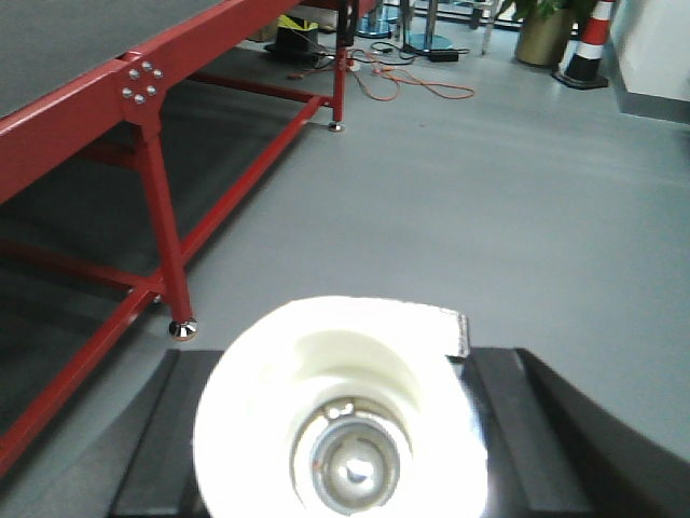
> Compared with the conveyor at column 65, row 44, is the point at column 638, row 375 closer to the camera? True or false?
False.
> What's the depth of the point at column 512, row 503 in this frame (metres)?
0.09
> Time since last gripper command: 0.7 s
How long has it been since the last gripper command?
It has been 0.7 s since the last gripper command.
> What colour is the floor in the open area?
The open floor is grey.
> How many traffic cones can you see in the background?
There is one traffic cone in view.
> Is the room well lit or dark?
The room is well lit, though it is darker underneath the framed structure on the left.
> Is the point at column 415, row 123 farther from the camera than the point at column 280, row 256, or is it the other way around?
point at column 415, row 123
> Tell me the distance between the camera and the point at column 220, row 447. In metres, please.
0.09
